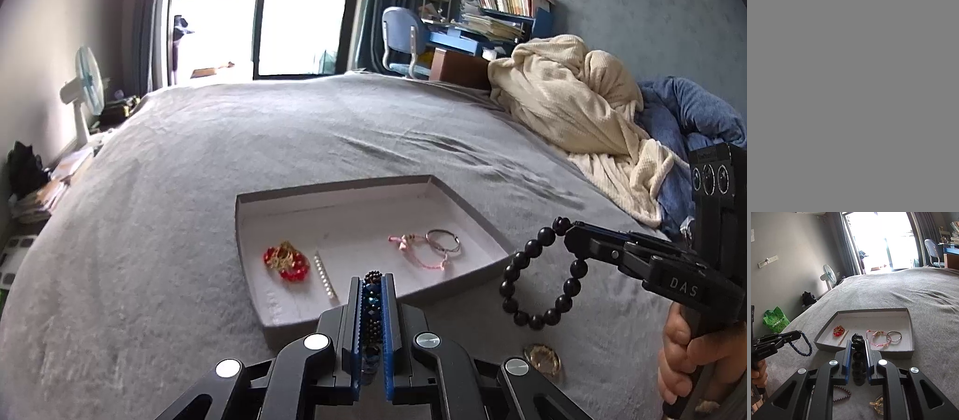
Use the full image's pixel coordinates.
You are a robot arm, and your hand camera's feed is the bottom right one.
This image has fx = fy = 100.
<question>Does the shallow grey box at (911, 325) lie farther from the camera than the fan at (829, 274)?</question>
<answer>No.</answer>
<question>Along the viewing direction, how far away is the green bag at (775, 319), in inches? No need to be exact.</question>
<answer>Somewhere near 42 in.</answer>
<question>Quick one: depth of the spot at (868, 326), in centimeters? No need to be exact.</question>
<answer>It's roughly 37 cm from the lens.</answer>
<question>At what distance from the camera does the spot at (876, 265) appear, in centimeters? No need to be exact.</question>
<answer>Roughly 276 cm from the viewpoint.</answer>
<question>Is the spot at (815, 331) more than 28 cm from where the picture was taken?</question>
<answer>Yes.</answer>
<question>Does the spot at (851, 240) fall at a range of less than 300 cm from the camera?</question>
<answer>Yes.</answer>
